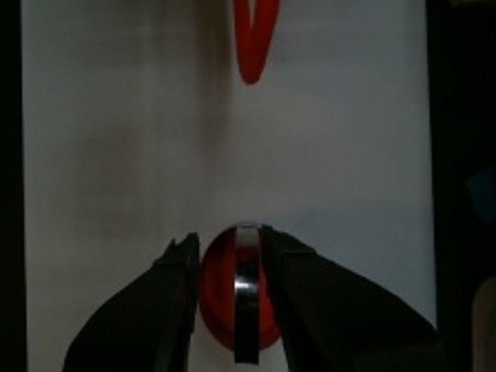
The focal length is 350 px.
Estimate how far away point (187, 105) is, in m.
0.22
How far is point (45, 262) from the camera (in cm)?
23.0
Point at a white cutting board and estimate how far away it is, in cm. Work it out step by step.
Pixel: (142, 129)
Opposite edges: (24, 176), (429, 168)
Apparent size = sqrt((429 - 24)^2 + (176 - 168)^2) = 405 px
True size: about 25.9 cm
Distance from the camera = focal length * true size / apparent size = 350 * 25.9 / 405 = 22.4 cm
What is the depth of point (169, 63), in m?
0.22
